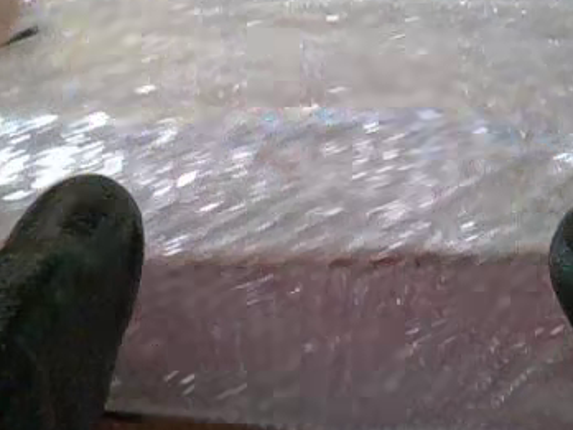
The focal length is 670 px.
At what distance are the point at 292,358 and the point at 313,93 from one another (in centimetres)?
14.9

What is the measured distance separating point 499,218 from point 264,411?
0.196m

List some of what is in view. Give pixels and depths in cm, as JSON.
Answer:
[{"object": "wrap", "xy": [315, 70], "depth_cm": 28.7}]

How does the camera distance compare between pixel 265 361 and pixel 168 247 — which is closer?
pixel 168 247

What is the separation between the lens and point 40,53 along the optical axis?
295 mm

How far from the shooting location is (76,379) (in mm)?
79

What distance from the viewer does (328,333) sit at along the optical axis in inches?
13.15

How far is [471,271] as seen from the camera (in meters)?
0.292

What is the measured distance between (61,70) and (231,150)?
85 millimetres

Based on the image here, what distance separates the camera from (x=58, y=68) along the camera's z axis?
0.934 ft

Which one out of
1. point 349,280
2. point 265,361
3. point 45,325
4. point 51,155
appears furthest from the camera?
point 265,361

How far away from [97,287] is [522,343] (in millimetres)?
297

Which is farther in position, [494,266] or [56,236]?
[494,266]

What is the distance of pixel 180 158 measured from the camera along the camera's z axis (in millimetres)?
262

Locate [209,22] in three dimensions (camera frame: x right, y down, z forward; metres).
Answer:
(-0.038, -0.096, 0.327)

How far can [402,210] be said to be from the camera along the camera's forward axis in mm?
274

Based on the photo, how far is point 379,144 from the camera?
10.55 inches

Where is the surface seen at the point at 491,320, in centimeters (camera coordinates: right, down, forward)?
(10.0, 5.1, 32.2)
